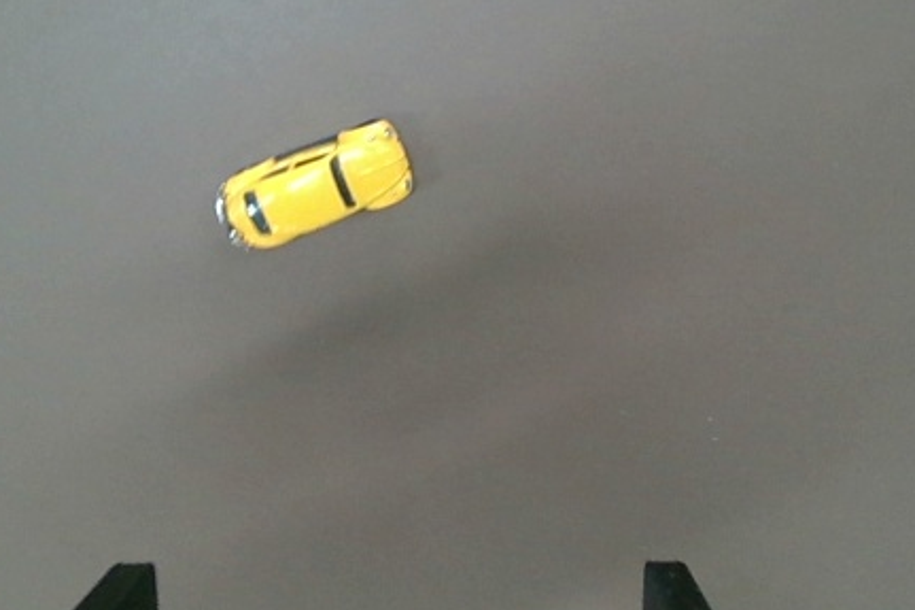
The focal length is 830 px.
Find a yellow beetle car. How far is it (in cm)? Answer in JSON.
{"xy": [304, 190], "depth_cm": 44.4}
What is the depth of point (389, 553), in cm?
55.0
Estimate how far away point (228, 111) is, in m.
0.464
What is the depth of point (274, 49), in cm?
45.8
